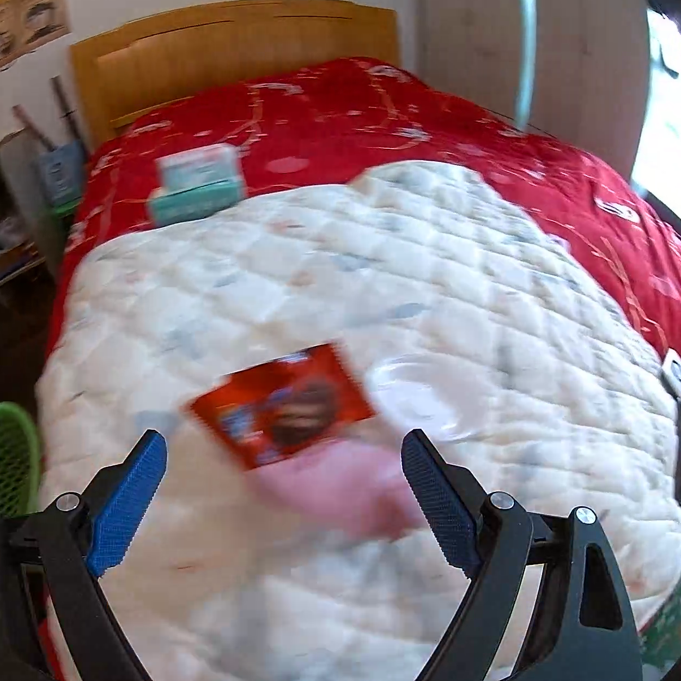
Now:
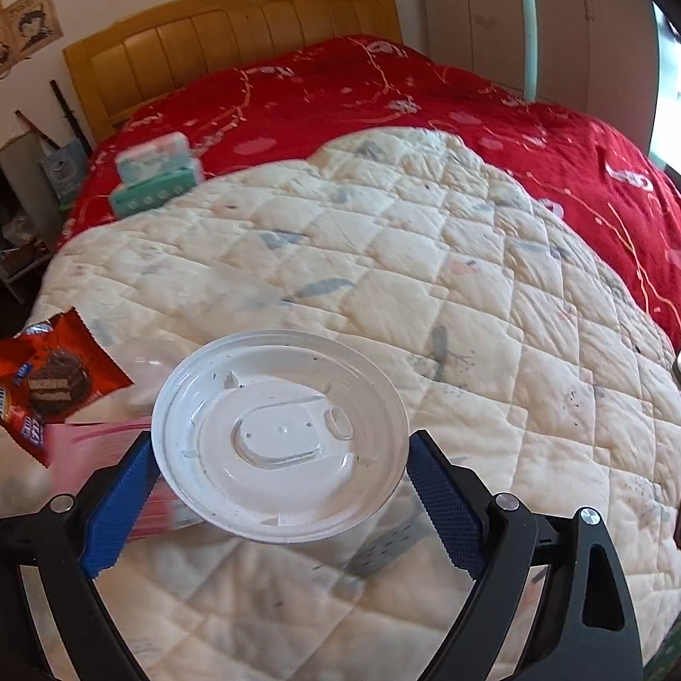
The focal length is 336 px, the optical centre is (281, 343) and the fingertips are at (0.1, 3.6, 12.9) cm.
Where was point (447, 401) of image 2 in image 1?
[518, 403]
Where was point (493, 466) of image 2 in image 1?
[555, 448]
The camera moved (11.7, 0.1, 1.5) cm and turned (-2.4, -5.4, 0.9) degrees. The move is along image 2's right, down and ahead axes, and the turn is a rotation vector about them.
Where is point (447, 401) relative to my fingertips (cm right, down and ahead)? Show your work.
Match in image 1: (518, 403)
Lens distortion: too large to triangulate
Depth ≈ 20.3 cm
Right of the camera ≈ 11.1 cm
Down from the camera ≈ 3.8 cm
From the fingertips = (right, down, depth) − fingertips = (11.1, 3.8, 20.3) − (0.1, 3.6, 12.9) = (11.0, 0.2, 7.4) cm
Between the fingers? no
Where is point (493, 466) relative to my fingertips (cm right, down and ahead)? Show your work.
Match in image 1: (555, 448)
Lens distortion: too large to triangulate
Depth ≈ 16.2 cm
Right of the camera ≈ 12.7 cm
Down from the camera ≈ 7.4 cm
From the fingertips = (right, down, depth) − fingertips = (12.7, 7.4, 16.2) − (0.1, 3.6, 12.9) = (12.6, 3.8, 3.3) cm
Between the fingers? no
